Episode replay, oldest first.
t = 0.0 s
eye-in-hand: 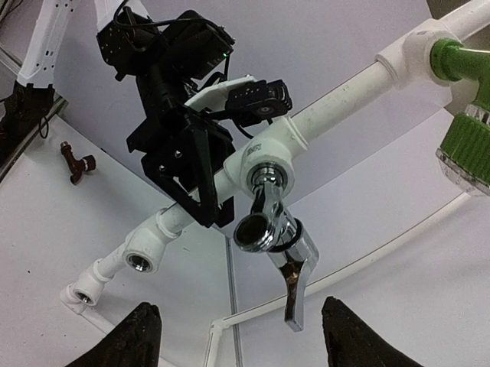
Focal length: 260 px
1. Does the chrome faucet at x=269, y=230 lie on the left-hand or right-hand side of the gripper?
Right.
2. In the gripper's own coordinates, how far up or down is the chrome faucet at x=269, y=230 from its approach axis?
17 millimetres up.
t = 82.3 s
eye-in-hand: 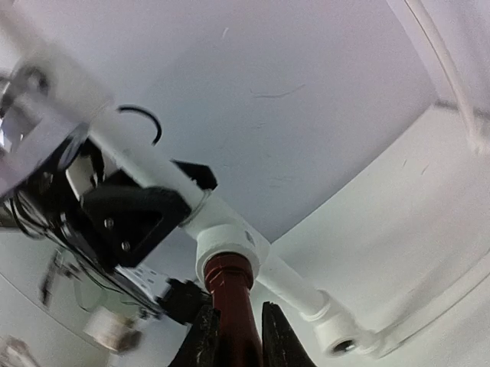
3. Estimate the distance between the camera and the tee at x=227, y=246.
142 millimetres.
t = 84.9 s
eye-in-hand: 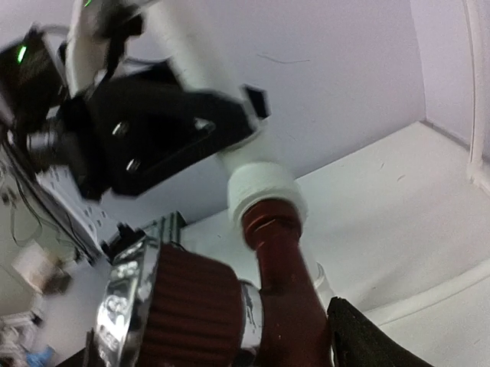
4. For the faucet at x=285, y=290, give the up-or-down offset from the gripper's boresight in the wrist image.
22 millimetres up.
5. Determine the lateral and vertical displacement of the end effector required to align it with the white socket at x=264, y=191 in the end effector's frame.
9 millimetres to the right, 33 millimetres up.
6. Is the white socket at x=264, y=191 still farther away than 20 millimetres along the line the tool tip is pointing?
Yes.
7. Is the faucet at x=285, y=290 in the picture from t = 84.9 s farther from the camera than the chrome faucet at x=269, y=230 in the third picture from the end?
No.
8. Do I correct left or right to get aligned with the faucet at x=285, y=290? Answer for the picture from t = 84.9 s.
Right.
